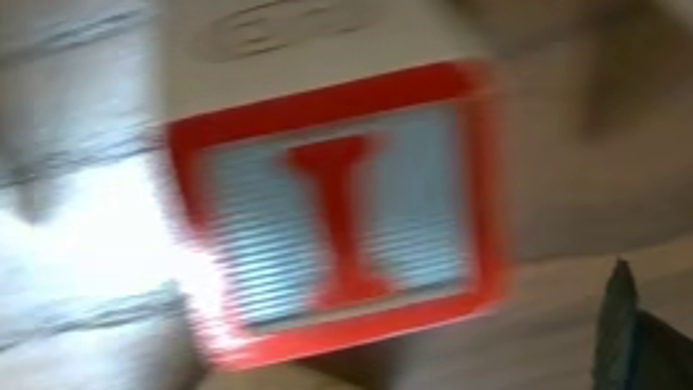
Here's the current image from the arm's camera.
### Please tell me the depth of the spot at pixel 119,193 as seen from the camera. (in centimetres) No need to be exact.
About 11 cm from the camera.

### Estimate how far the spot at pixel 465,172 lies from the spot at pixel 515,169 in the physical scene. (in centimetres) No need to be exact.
Approximately 4 cm.

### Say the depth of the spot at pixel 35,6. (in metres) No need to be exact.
Approximately 0.09 m.

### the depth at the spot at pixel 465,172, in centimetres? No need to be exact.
Close to 8 cm.

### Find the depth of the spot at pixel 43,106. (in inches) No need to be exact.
It's roughly 4 in from the lens.

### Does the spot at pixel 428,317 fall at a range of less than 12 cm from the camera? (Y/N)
Y

